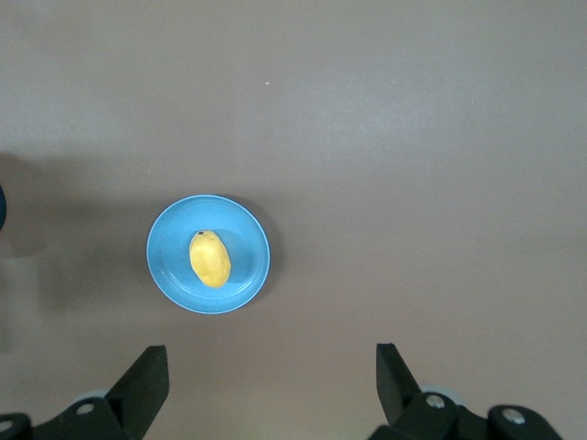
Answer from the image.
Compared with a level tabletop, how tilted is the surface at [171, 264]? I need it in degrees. 8 deg
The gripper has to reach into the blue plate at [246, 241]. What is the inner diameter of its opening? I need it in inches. 7.3 inches
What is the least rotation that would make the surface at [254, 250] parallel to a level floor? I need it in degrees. 16 deg
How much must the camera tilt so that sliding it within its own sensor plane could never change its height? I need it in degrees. 10 deg
